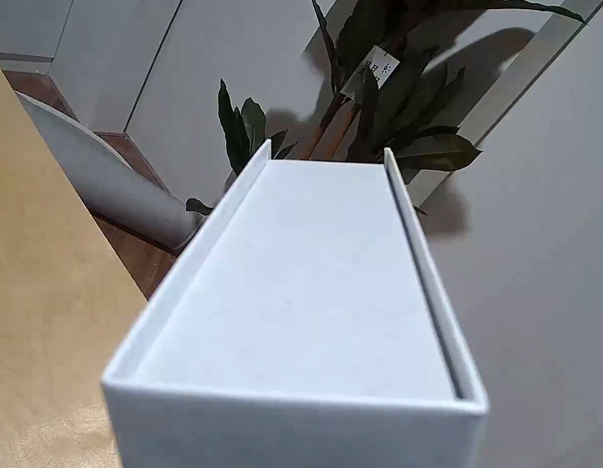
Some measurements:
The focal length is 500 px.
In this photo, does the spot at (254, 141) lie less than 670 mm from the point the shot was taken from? No
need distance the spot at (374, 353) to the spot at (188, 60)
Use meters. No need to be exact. 2.14 m
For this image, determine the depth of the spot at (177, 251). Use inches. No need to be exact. 73 in
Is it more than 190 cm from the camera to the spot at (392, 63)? No
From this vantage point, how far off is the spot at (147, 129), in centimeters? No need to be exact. 225 cm
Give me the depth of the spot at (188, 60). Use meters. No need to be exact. 2.04 m
